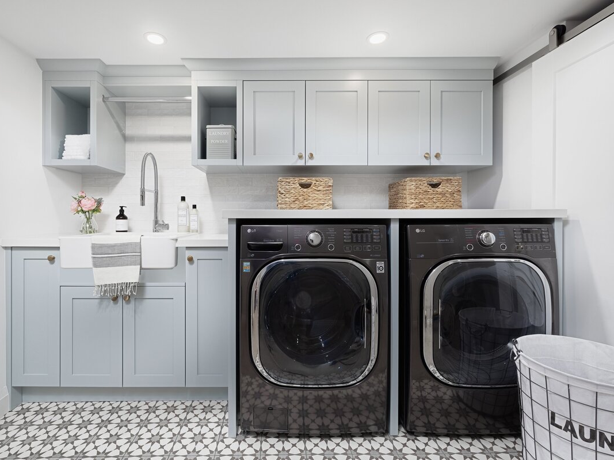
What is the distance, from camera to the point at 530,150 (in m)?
1.87

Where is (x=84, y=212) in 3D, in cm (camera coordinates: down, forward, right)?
(-12, 213, -156)

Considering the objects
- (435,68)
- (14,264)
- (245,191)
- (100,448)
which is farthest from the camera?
(245,191)

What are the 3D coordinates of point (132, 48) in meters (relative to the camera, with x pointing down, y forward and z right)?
(-1.09, 1.84, -1.05)

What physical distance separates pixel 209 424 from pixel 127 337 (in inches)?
25.8

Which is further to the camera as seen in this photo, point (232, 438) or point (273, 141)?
point (273, 141)

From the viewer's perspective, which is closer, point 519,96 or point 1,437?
point 1,437

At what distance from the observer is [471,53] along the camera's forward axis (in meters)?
1.93

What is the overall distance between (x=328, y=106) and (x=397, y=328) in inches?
55.7

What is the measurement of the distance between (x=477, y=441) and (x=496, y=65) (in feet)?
7.30

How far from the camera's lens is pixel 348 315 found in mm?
1456

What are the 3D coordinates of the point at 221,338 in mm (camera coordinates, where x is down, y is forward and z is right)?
(618, 1743, -487)

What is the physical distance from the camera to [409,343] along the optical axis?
1472mm

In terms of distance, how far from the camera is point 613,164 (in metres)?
1.41

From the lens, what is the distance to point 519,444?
149 cm

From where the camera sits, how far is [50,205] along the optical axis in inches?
80.6

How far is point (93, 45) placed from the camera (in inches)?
71.0

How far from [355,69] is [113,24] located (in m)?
1.39

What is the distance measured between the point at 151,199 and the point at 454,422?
2404 millimetres

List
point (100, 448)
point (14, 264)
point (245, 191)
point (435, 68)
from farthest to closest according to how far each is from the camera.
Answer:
1. point (245, 191)
2. point (435, 68)
3. point (14, 264)
4. point (100, 448)

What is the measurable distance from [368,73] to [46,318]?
2.42 metres

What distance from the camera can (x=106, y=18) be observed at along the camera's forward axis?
156cm

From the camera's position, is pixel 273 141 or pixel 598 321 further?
pixel 273 141
